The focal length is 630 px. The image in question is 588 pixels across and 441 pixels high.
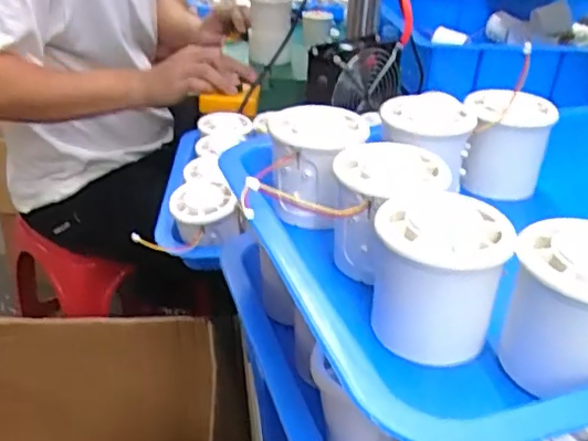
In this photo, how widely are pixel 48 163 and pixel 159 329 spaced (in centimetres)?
32.4

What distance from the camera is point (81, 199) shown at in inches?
39.74

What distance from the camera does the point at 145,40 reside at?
98.9 centimetres

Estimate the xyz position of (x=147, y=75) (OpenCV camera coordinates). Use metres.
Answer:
(-0.186, -0.184, 0.804)

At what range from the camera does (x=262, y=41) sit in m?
0.889

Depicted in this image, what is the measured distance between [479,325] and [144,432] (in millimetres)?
917

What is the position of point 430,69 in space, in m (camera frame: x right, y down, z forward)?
(0.203, -0.225, 0.934)

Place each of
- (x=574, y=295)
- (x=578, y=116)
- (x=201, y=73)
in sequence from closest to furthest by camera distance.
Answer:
(x=574, y=295) → (x=578, y=116) → (x=201, y=73)

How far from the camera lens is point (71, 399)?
3.364 ft

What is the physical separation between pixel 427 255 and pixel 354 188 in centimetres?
6.5

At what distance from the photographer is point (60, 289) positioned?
3.926ft

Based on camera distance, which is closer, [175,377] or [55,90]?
[55,90]

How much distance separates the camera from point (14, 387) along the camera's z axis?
39.53 inches

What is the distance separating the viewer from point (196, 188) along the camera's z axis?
532mm

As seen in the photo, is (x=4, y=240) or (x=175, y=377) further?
(x=4, y=240)

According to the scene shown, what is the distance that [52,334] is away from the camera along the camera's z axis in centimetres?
95.6

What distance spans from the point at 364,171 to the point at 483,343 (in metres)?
0.098

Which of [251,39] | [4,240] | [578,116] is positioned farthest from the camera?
[4,240]

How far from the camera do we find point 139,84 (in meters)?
0.799

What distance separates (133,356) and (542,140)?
756 millimetres

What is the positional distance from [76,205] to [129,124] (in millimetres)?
156

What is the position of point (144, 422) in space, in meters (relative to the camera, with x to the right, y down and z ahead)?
(-0.249, 0.336, 1.051)

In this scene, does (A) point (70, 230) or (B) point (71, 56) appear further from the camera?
(A) point (70, 230)
